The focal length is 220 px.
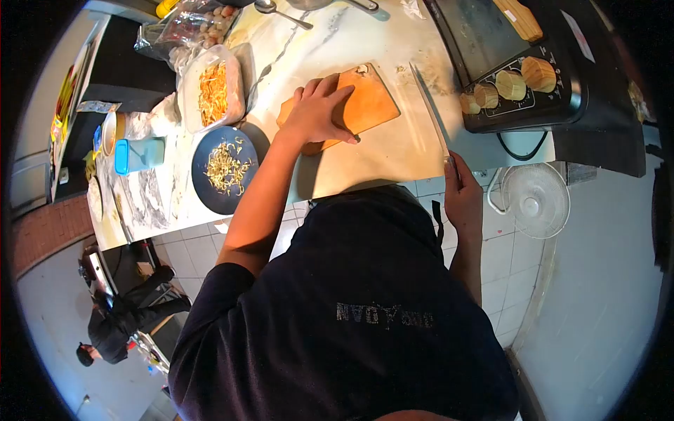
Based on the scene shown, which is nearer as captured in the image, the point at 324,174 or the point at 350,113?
the point at 350,113

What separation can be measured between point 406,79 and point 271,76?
296mm

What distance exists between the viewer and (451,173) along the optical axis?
326mm

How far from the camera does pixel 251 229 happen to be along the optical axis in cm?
31.2

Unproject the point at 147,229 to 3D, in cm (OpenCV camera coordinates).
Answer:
(-71.9, 4.5, 56.3)

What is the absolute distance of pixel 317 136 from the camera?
33.5 centimetres

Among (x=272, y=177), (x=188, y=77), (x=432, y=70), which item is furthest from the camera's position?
(x=188, y=77)

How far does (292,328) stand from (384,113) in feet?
1.33

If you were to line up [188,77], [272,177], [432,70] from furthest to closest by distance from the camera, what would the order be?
[188,77] → [432,70] → [272,177]

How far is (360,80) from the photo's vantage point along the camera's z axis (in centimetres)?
36.8

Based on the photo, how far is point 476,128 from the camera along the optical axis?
337mm

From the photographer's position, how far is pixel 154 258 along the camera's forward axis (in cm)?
174.9

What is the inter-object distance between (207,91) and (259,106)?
0.502 ft

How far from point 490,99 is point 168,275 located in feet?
9.32

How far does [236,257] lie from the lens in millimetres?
307

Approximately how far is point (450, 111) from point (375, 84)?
169 mm

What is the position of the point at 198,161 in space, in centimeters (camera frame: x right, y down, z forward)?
(-34.2, -13.4, 42.6)

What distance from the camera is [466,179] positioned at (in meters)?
0.31

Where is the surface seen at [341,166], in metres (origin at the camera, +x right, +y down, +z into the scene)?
(0.002, -0.105, 0.437)

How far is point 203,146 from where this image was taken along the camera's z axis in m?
0.41

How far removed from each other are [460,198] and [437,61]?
31.3 cm

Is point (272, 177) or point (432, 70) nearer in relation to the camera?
point (272, 177)
